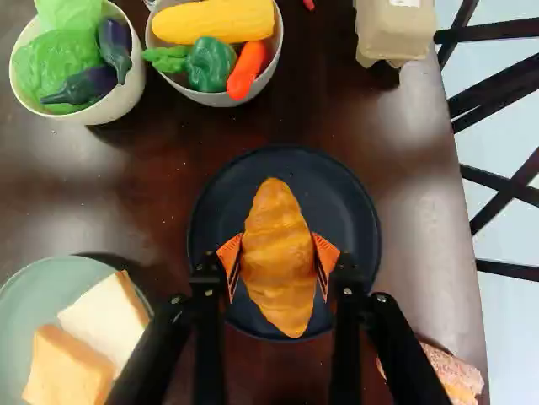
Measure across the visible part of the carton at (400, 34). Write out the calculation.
Physical span ≈ 9.5 cm
Endpoints: (356, 34), (434, 34)
Apparent span = 434 - 356 = 78 px
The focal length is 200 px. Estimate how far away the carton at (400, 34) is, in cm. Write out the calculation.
Distance = focal length · physical span / apparent span = 200 · 9.5 / 78 = 24.4 cm
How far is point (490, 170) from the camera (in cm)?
102.1
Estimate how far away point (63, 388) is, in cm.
23.1
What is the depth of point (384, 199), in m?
0.290
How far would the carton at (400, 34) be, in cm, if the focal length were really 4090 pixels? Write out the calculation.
Distance = focal length · physical span / apparent span = 4090 · 9.5 / 78 = 498.1 cm
